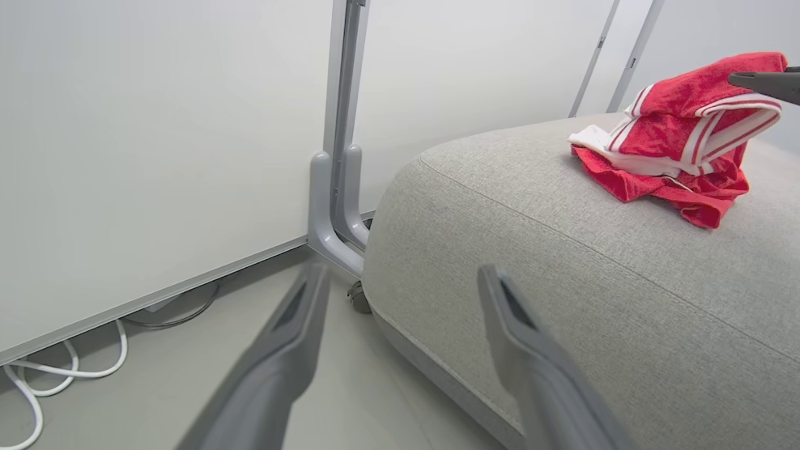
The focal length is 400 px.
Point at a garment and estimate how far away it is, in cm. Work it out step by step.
Location: (670, 153)
Endpoints: (663, 80), (736, 196)
Span in the image = √((736 − 663)² + (196 − 80)²) = 137 px
True span ≈ 14.1 cm
Distance = focal length × true span ÷ span in the image = 400 × 14.1 ÷ 137 = 41.2 cm
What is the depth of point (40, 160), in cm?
38.9
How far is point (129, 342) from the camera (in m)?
0.579
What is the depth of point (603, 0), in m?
1.232
